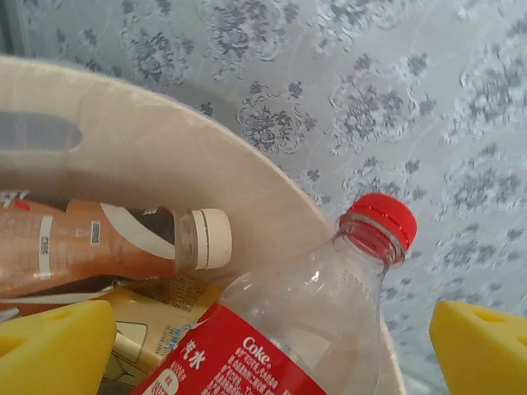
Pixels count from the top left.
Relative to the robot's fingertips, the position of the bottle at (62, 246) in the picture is higher.
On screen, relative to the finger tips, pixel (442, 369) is lower.
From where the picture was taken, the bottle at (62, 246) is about 139 millimetres away.
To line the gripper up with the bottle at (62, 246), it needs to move 90 millimetres left.
